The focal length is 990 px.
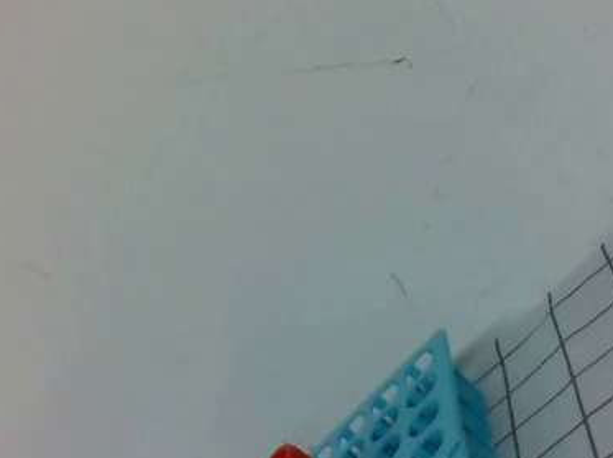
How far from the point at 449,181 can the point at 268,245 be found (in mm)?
115

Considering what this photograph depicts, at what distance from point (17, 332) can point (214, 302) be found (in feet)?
0.423

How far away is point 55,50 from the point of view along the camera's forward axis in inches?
22.18

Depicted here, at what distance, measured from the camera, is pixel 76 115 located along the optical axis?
1.893 feet

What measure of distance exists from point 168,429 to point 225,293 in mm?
112

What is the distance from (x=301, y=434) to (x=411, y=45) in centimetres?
26.5

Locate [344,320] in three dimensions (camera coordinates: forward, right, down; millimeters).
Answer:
(615, 23, 57)

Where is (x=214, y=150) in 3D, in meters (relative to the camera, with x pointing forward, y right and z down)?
(0.578, -0.053, -0.045)

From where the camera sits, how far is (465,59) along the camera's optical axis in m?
0.547

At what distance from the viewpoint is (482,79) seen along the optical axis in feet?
1.805

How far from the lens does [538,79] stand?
0.548 metres

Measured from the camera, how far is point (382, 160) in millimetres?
572

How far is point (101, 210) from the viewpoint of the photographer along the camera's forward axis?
0.599m

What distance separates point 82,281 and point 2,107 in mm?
114

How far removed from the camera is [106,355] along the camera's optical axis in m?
0.639

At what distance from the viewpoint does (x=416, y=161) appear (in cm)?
57.1

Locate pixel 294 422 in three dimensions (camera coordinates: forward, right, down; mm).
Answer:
(647, -8, 128)

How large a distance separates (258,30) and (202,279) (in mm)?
157
